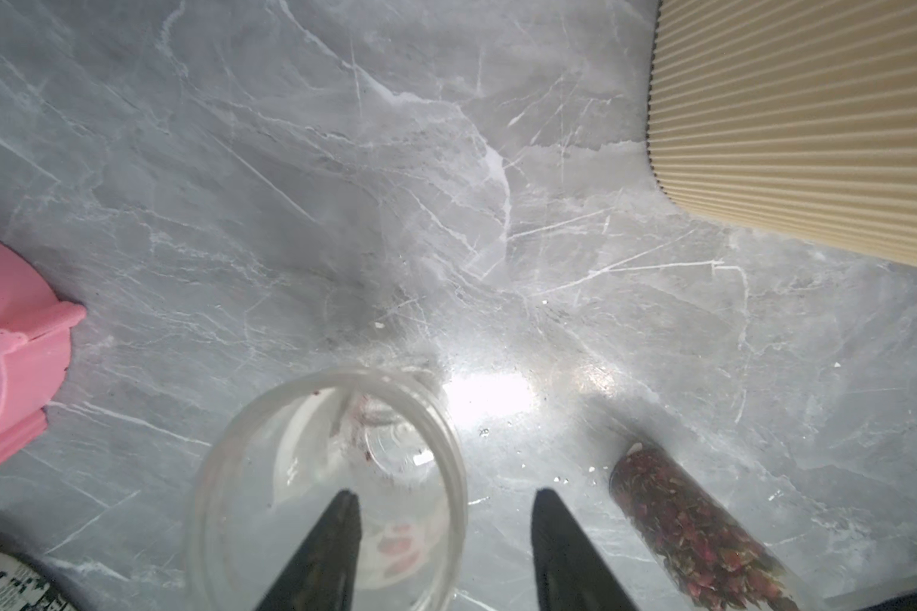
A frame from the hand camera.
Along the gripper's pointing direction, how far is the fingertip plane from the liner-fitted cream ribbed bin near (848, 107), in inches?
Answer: Around 3.3 in.
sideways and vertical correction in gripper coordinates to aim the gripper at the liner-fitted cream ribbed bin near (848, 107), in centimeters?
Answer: Right 13.4 cm / up 7.7 cm.
